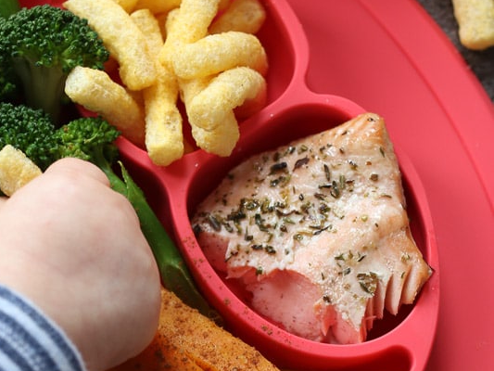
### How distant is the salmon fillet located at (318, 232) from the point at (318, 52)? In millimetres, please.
72

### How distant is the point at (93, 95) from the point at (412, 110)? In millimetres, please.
109

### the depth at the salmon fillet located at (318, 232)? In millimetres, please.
374

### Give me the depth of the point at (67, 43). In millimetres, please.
369

